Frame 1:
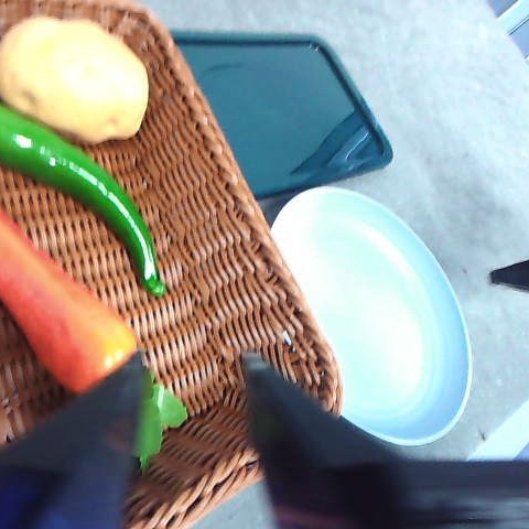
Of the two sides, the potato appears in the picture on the left.
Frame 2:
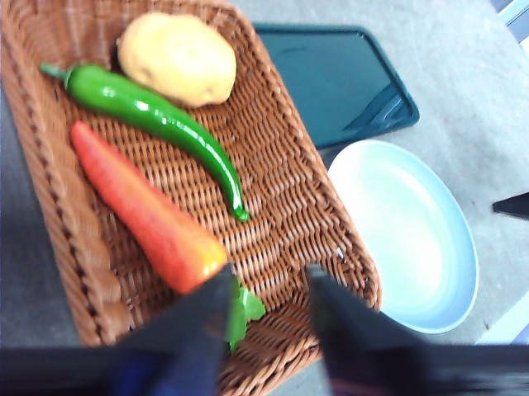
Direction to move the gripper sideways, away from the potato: right.
